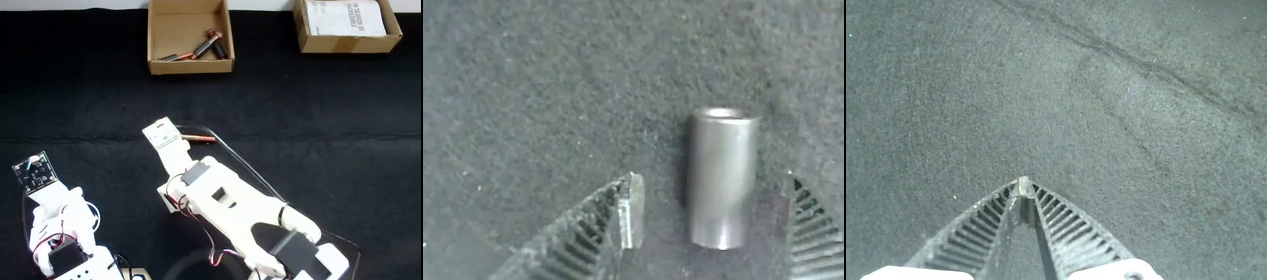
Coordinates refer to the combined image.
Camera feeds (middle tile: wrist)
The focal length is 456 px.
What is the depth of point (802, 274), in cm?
9.1
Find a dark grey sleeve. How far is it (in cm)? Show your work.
Position in the image: (721, 177)
Opposite edges: (716, 249), (726, 108)
Size in the image = √((726 − 716)² + (249 − 108)²) = 141 px
Real size ≈ 4.1 cm
Depth = focal length × real size / size in the image = 456 × 4.1 / 141 = 13.3 cm
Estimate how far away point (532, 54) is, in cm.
14.4
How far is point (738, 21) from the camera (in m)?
0.137
